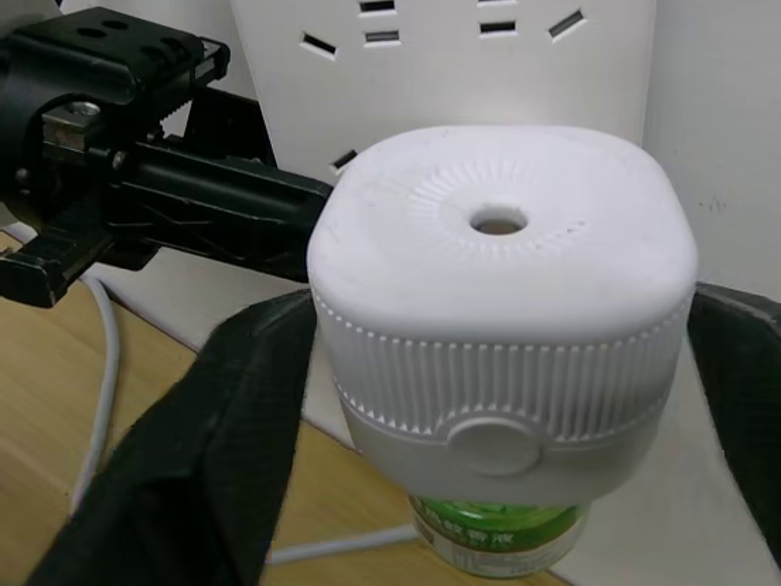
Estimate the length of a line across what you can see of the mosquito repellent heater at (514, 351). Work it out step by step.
Actual span ~ 5.2 cm
Endpoints: (327, 351), (679, 351)
Apparent span = 679 - 327 = 352 px
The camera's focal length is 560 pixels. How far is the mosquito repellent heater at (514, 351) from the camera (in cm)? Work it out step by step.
Depth = focal length * actual span / apparent span = 560 * 5.2 / 352 = 8.3 cm
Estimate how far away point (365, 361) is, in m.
0.08
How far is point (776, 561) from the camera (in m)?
0.07
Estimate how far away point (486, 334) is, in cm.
7.2
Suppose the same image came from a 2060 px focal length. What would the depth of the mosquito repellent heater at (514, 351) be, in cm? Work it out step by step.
Depth = focal length * actual span / apparent span = 2060 * 5.2 / 352 = 30.4 cm
